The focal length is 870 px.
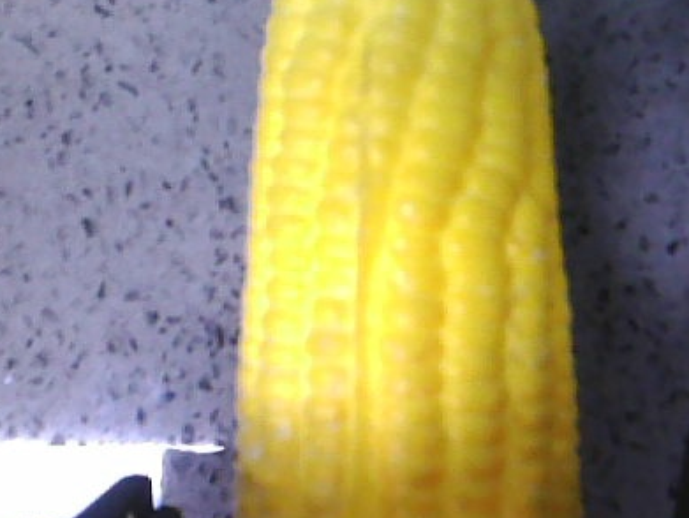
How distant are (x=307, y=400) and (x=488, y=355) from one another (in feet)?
0.077

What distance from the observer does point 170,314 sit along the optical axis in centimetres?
15.5

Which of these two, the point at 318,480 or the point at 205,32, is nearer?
the point at 318,480

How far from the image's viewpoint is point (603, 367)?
0.483 feet

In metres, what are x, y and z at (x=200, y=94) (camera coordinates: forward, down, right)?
(0.156, -0.029, -0.025)

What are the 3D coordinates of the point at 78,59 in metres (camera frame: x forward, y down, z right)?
(0.158, -0.035, -0.046)

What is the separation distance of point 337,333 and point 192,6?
0.252 feet

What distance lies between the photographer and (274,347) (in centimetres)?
11.2

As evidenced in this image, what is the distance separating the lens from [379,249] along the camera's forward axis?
0.354ft

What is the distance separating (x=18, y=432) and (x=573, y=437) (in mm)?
97

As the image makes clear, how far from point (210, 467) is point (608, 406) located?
7.0 centimetres

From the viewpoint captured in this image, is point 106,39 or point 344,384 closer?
point 344,384

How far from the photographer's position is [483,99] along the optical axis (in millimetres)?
112

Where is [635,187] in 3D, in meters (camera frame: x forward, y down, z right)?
(0.148, -0.012, 0.050)

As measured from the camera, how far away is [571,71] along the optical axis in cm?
15.0

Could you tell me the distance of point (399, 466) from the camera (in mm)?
105

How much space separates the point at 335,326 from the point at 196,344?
53 millimetres

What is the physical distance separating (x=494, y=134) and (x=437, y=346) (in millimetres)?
28

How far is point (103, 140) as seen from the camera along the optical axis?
0.515 ft

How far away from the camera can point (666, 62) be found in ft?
0.487

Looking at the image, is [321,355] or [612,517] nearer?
[321,355]
